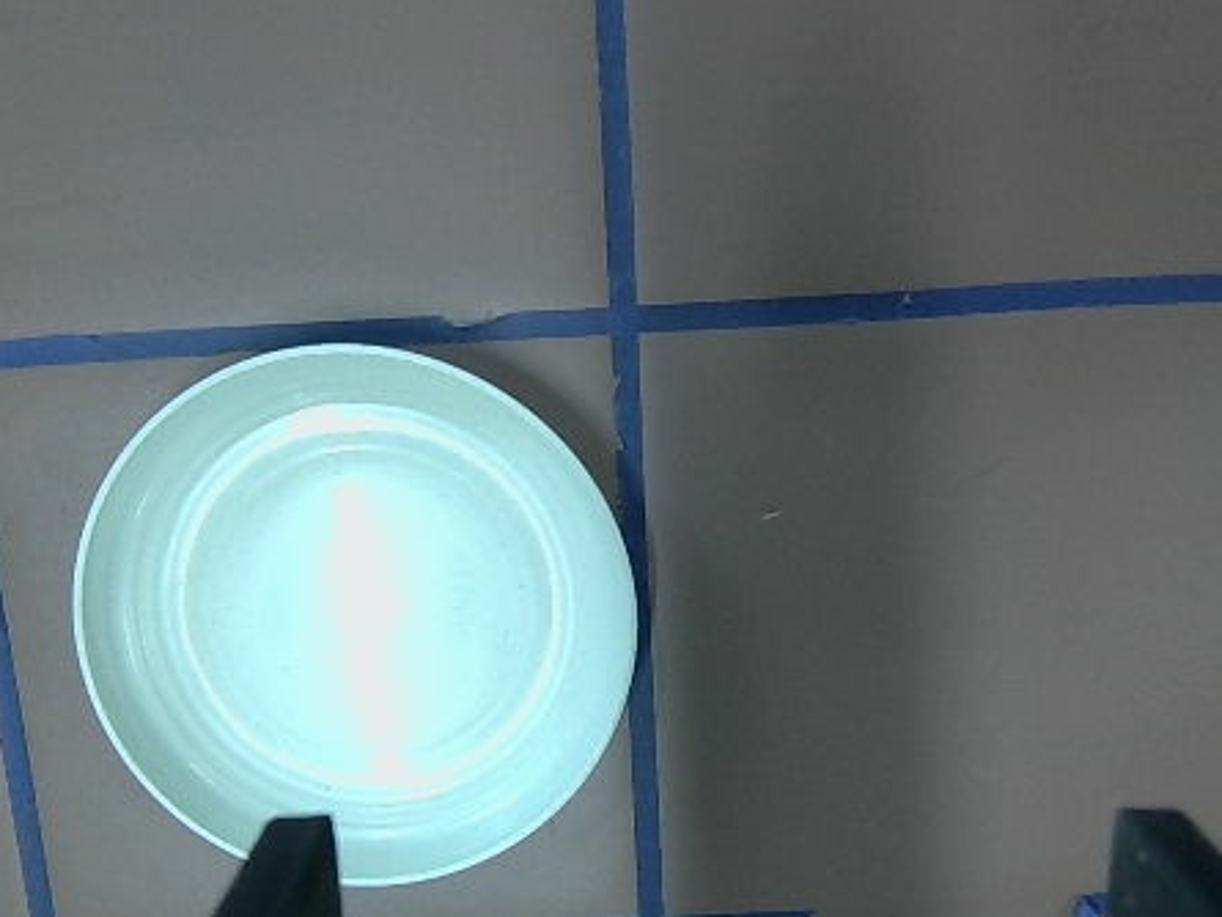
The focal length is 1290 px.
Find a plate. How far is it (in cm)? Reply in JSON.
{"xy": [352, 597], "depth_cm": 46.9}
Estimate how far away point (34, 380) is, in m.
0.458
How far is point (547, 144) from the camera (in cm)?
44.2
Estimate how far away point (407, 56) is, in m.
0.436
